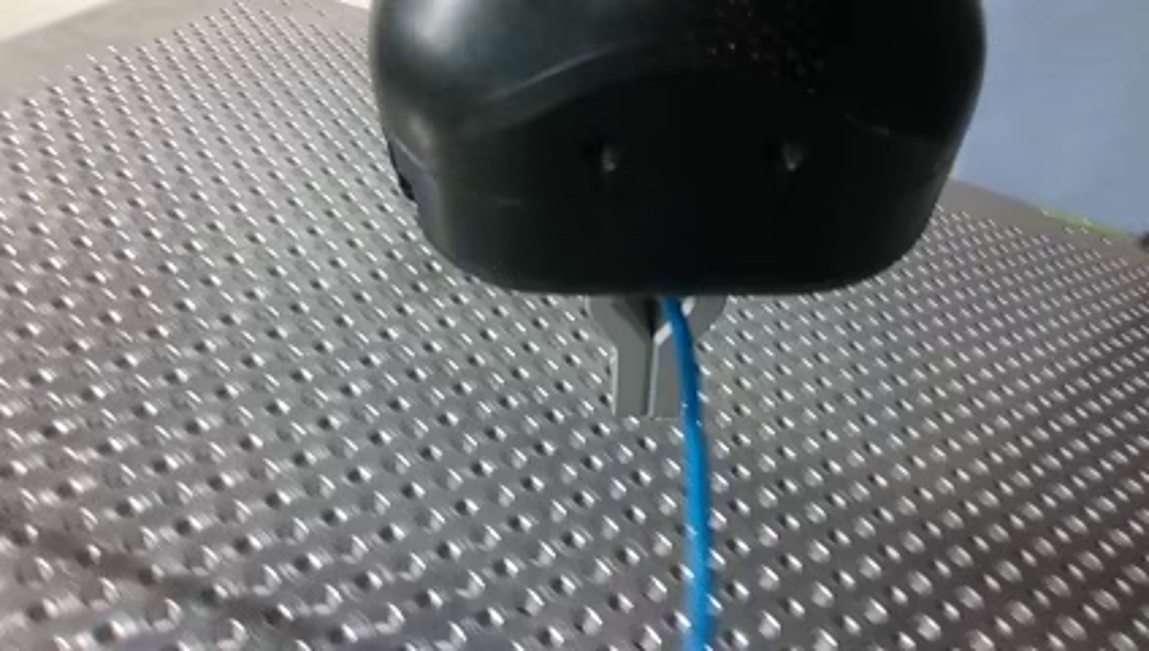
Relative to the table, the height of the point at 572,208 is 0.191 meters.
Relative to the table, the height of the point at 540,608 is 0.000 meters.
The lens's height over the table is 0.232 meters.
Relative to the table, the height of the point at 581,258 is 0.185 meters.
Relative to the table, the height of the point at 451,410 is 0.000 meters.
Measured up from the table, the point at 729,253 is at 0.189 meters.
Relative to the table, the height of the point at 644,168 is 0.198 meters.
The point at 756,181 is 0.198 meters above the table.
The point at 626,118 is 0.203 meters above the table.
